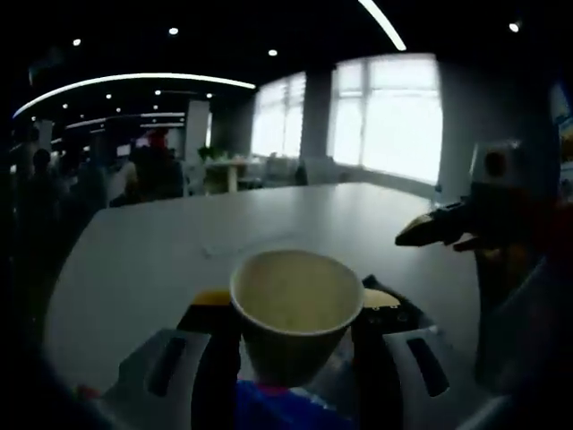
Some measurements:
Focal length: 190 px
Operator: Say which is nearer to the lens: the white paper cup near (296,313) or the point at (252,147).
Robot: The white paper cup near (296,313).
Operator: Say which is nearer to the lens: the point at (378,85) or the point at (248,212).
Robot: The point at (248,212).
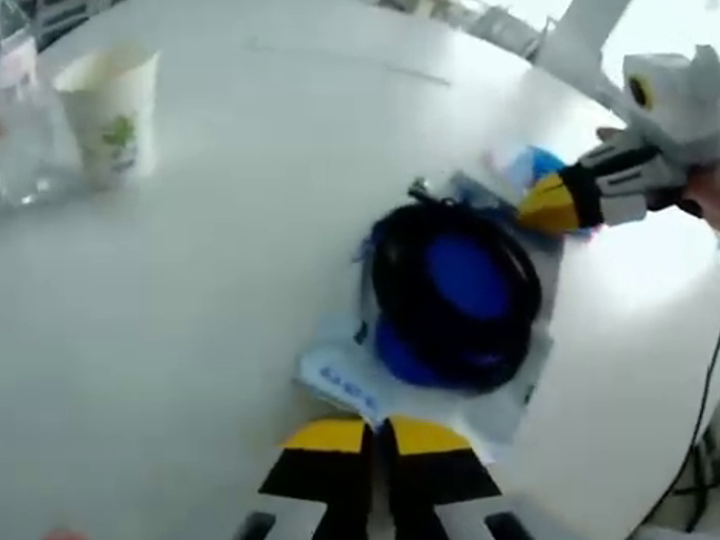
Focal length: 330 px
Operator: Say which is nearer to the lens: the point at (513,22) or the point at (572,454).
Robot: The point at (572,454).
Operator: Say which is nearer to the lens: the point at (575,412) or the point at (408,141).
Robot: The point at (575,412).
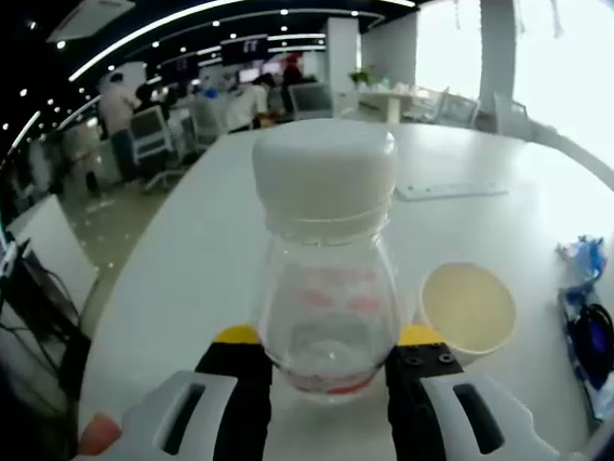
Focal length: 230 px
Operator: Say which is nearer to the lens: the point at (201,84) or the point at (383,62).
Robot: The point at (201,84).
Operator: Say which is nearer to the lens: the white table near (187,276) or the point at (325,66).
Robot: The white table near (187,276).
